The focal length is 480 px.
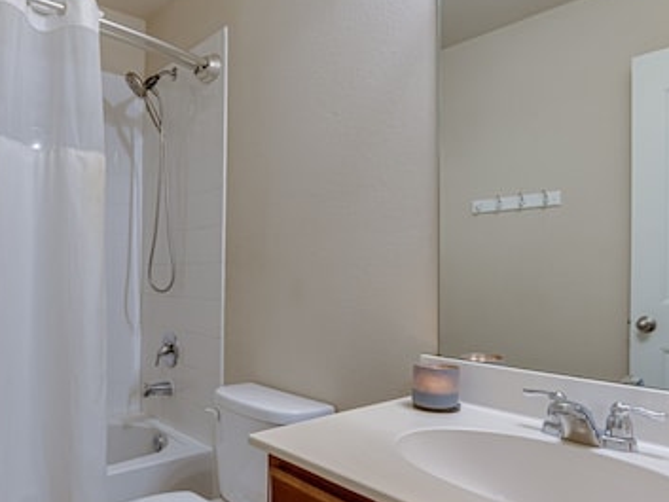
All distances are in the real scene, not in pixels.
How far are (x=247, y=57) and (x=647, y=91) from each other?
128 cm

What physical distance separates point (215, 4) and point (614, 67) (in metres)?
1.54

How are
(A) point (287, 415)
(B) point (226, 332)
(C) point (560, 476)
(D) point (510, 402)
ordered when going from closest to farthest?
(C) point (560, 476)
(D) point (510, 402)
(A) point (287, 415)
(B) point (226, 332)

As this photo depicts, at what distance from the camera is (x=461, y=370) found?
1206 millimetres

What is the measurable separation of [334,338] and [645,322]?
755mm

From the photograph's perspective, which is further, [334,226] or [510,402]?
[334,226]

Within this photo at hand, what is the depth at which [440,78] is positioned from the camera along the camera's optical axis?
1.29 meters

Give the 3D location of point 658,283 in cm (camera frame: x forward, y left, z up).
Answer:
(102, -58, -6)

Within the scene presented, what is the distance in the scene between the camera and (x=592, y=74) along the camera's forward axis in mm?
1113

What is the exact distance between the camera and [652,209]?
1.03 m

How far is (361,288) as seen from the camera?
144 centimetres

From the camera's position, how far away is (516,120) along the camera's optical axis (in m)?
1.20

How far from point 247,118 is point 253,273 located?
589mm

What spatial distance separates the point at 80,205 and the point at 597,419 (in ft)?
4.93

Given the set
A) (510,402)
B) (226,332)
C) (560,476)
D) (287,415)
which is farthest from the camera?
(226,332)

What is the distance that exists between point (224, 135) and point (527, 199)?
119 centimetres

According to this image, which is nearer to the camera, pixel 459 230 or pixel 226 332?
pixel 459 230

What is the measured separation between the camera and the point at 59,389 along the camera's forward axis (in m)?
1.44

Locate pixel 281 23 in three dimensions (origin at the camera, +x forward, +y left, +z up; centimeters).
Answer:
(168, 20, 79)

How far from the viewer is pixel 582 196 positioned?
3.65 ft

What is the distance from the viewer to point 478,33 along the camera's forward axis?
124 centimetres

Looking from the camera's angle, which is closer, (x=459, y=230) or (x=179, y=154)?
(x=459, y=230)

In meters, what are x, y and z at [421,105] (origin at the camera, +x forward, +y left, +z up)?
(1.33, -0.21, 0.38)
